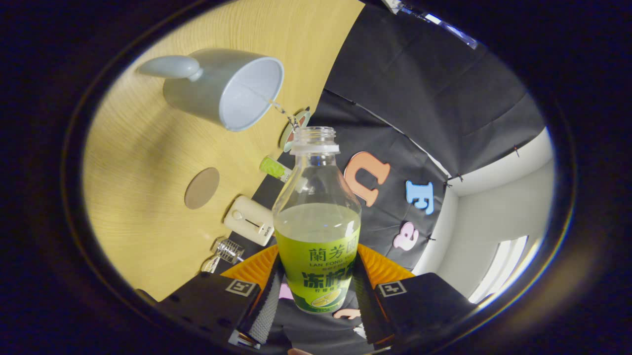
**Question:** Let me know the depth of the round brown coaster seen at (202, 188). (Unit: inches) A rough figure will do. Number only.
**Answer:** 10

**Question:** Does the juice bottle seen at (317, 222) lie beyond 2 inches of the camera?
**Answer:** Yes

**Question:** From where this photo was taken, how far away is the spot at pixel (438, 93)? (Unit: inches) A rough figure will do. Number only.
**Answer:** 25

**Question:** Depth check: is the spot at pixel (439, 146) in front of the spot at pixel (362, 88) from the camera's point of view?
**Answer:** No

**Question:** Let me know the depth of the spot at pixel (347, 244). (Unit: inches) A rough figure will do. Number only.
**Answer:** 4

**Question:** From where this photo was taken, how far away is the spot at pixel (386, 169)? (Unit: inches) A rough figure will do. Number only.
**Answer:** 39

**Question:** Hey, which is nearer the camera, the spot at pixel (391, 287) or the spot at pixel (420, 199)?
**Answer:** spot at pixel (391, 287)

